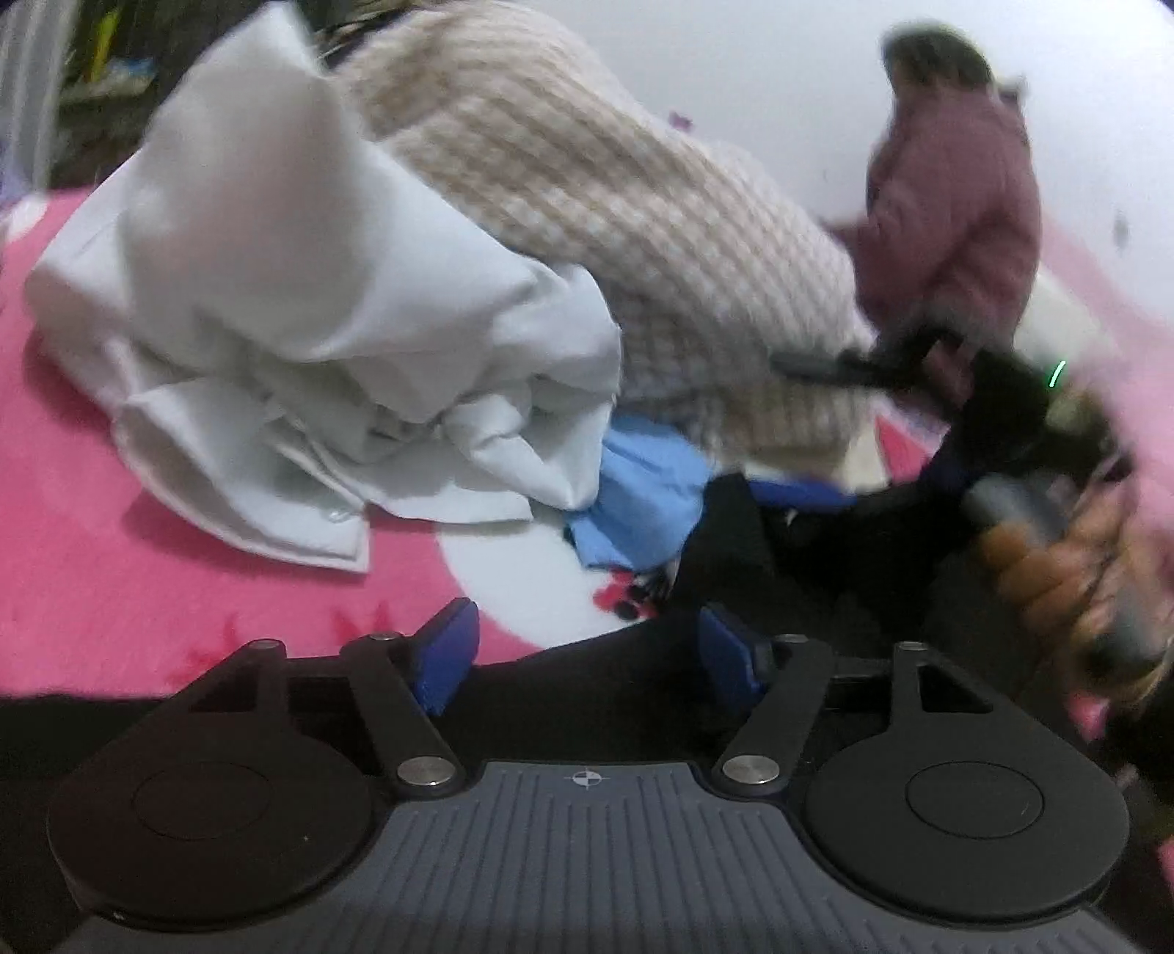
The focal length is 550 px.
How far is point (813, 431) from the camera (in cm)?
30.6
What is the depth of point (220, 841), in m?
0.041
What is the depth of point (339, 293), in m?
0.130
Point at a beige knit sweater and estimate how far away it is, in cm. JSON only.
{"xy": [624, 221], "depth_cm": 19.5}
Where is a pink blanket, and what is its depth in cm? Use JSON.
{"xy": [147, 573], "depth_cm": 12.6}
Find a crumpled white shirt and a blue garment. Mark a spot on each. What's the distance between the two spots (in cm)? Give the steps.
Crumpled white shirt: at (316, 331), depth ≈ 13.4 cm
Blue garment: at (646, 500), depth ≈ 21.5 cm
Offset across the image ≈ 10.8 cm
Depth offset = 21.5 - 13.4 = 8.1 cm
Straight-line distance = sqrt(offset across the image^2 + depth offset^2) = sqrt(10.8^2 + 8.1^2) = 13.5 cm
